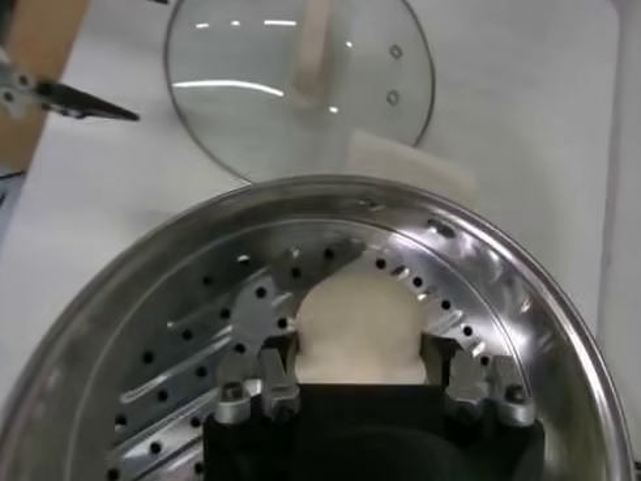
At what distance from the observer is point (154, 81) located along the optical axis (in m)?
0.42

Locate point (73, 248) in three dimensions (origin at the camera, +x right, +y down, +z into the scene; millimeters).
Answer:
(-218, 8, 387)

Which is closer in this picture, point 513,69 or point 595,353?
point 595,353

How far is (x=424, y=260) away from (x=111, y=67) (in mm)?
355

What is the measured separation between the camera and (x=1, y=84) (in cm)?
29.2

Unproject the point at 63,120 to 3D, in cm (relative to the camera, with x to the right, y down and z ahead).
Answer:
(-23.8, -11.1, 40.5)

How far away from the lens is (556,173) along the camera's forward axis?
470 millimetres

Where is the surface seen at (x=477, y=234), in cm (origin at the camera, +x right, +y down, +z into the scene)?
(9.1, -0.3, 24.4)

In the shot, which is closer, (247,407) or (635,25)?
(247,407)

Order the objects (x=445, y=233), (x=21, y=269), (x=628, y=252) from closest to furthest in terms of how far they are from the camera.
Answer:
(x=445, y=233) → (x=21, y=269) → (x=628, y=252)

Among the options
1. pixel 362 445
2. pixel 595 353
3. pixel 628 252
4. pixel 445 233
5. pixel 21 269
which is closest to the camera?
pixel 362 445

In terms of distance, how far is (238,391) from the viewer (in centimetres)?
15.0

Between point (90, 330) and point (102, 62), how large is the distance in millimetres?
296

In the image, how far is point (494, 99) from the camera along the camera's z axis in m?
0.47

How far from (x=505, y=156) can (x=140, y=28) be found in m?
0.40

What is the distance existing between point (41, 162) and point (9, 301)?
0.409 feet

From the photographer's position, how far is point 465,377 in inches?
6.46

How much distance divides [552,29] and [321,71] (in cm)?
31.6

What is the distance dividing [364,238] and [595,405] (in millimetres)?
150

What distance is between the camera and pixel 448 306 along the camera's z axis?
261 millimetres

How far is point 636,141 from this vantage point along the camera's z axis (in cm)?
46.2

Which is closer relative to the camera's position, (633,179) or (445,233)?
(445,233)

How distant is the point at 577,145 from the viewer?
1.573 ft
